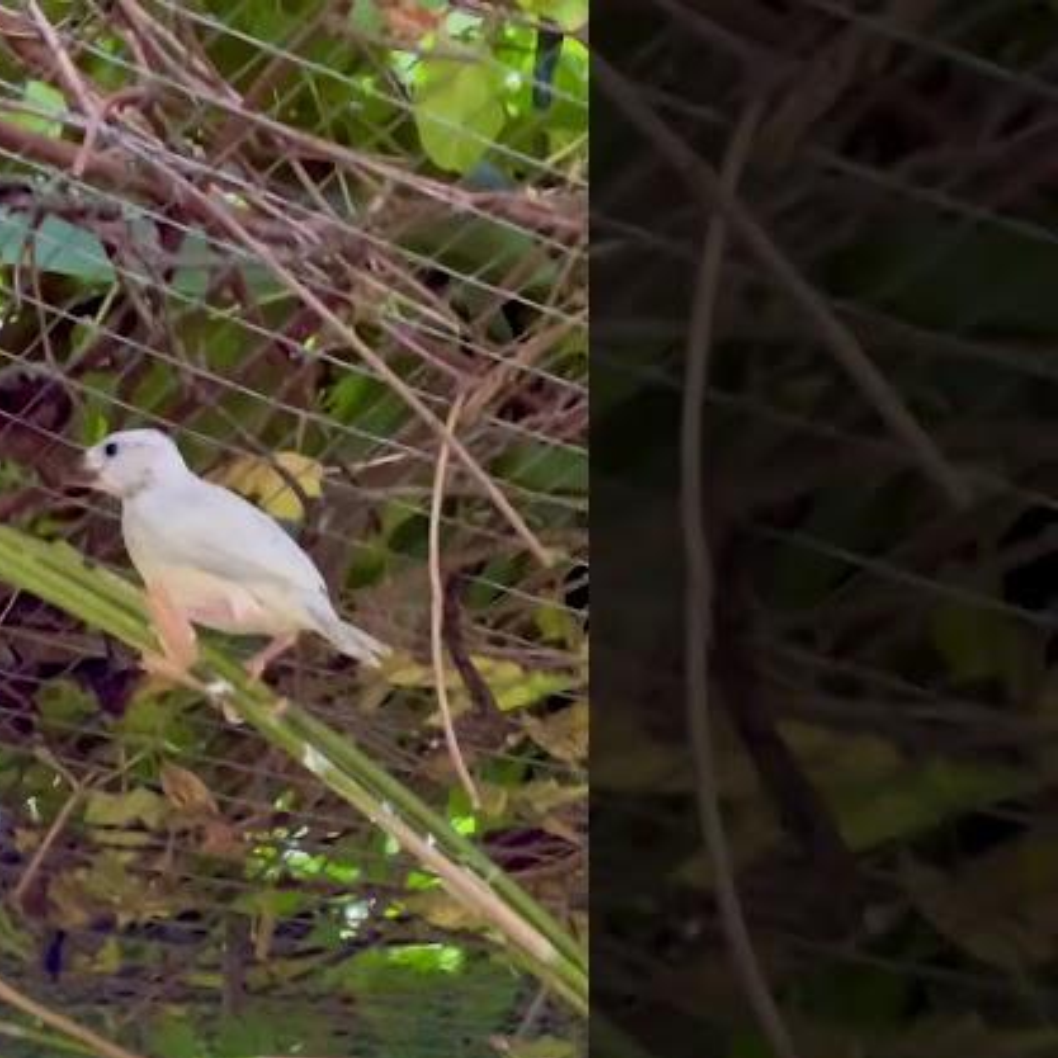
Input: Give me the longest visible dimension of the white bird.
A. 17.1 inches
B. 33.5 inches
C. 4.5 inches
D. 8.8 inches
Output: C
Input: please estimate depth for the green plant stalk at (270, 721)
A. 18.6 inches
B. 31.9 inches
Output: B
